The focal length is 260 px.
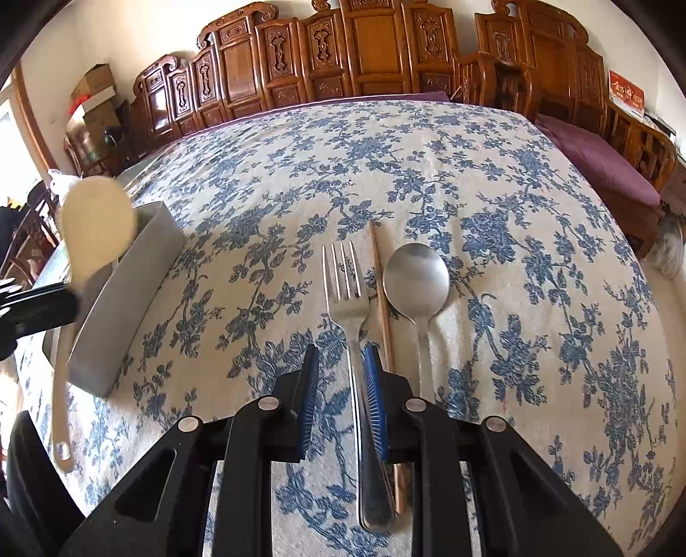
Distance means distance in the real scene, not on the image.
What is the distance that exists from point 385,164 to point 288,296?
0.636 ft

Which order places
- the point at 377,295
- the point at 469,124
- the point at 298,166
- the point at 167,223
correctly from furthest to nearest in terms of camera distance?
the point at 469,124 → the point at 298,166 → the point at 167,223 → the point at 377,295

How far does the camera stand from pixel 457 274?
6.73 inches

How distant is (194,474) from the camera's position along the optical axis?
4.8 centimetres

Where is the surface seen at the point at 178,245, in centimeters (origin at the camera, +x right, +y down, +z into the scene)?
(-17.4, -4.7, 24.1)

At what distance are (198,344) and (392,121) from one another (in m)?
0.425

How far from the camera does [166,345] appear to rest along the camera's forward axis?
17.6cm

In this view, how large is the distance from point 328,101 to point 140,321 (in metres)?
1.126

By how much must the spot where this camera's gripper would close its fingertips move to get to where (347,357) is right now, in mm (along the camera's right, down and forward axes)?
(2, 3, 22)

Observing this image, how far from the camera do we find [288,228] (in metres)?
0.234

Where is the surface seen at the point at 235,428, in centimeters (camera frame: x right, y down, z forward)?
(-3.0, 3.9, 6.2)

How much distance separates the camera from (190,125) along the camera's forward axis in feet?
3.916

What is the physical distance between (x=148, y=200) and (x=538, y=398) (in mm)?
584

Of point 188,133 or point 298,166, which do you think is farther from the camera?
point 188,133

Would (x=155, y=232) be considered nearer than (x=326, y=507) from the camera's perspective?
No

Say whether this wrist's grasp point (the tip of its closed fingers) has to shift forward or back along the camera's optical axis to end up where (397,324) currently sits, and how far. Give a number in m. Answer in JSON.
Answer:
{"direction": "forward", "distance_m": 0.029}

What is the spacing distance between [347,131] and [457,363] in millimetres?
376

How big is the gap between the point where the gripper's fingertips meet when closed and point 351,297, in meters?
0.049

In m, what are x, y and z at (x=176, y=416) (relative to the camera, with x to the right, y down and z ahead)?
(-0.113, 0.087, 0.140)

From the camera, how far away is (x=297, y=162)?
0.319m

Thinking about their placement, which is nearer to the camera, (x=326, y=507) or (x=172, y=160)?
(x=326, y=507)

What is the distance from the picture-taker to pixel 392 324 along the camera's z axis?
0.523 feet

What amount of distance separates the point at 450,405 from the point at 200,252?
0.251m

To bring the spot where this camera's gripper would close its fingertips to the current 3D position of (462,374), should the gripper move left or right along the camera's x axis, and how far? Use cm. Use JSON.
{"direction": "right", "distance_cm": 6.7}

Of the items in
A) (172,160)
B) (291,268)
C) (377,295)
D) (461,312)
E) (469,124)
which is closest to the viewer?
(461,312)

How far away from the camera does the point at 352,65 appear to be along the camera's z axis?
854 mm

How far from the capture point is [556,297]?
0.477 ft
